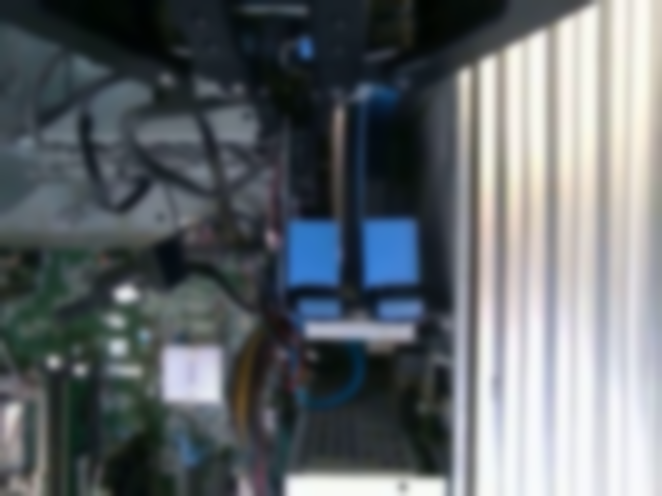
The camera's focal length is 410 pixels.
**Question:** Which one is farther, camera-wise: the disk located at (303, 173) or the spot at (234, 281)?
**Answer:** the spot at (234, 281)

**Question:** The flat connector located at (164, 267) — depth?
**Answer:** 4.7 in

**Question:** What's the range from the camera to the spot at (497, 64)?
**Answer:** 12.6 in

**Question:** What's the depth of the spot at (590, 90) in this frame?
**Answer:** 12.4 in

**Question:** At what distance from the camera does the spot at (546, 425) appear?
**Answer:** 12.5 in

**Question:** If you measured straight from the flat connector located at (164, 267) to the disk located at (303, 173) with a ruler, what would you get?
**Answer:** 2.9 in

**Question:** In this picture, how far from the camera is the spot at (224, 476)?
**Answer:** 11.6 in

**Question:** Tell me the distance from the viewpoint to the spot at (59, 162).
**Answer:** 11.5 in

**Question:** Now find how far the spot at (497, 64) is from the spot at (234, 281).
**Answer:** 10.4 in

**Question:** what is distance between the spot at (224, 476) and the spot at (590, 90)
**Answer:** 15.9 in

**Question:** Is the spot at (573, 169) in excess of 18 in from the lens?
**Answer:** no

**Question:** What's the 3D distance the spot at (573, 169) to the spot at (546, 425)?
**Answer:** 7.9 in

